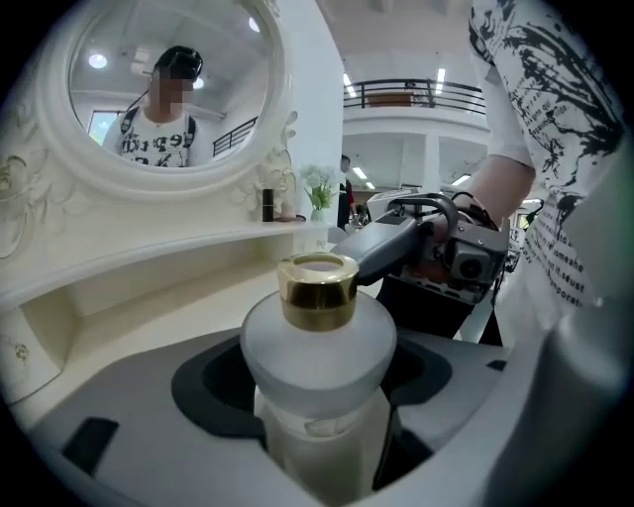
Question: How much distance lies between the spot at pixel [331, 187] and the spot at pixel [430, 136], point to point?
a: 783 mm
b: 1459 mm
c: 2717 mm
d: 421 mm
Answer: c

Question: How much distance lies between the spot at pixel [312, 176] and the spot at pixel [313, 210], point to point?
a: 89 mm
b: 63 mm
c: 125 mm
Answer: c

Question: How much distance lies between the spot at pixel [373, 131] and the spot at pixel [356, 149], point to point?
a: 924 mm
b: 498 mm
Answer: a

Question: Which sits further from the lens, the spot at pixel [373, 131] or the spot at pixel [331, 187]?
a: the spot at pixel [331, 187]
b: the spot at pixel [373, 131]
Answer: b

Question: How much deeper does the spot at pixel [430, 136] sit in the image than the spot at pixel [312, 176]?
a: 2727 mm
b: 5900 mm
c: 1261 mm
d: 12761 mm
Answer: c

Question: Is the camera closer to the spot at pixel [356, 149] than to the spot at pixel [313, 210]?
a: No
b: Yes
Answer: a

